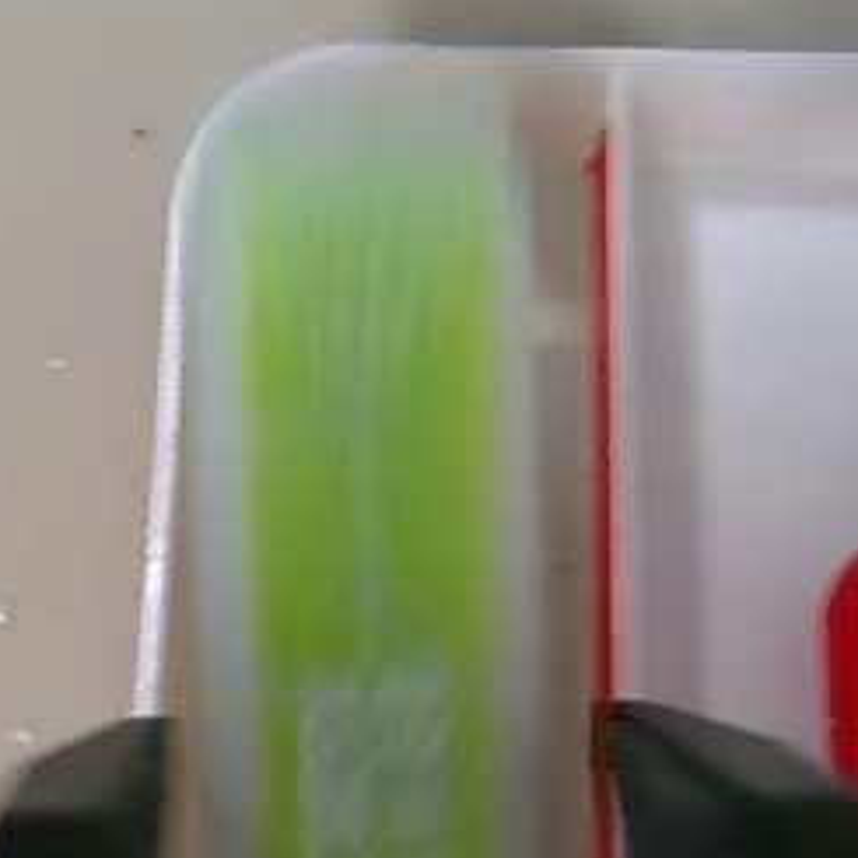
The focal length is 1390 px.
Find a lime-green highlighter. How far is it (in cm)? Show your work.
Position in the image: (362, 439)
Edge pixels: (200, 783), (536, 771)
Span in the image = √((536 - 200)² + (783 - 771)²) = 336 px
Real span ≈ 2.5 cm
Distance from the camera = focal length × real span / span in the image = 1390 × 2.5 / 336 = 10.3 cm
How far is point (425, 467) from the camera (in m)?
0.107
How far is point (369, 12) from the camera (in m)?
0.155
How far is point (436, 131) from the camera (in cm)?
11.4
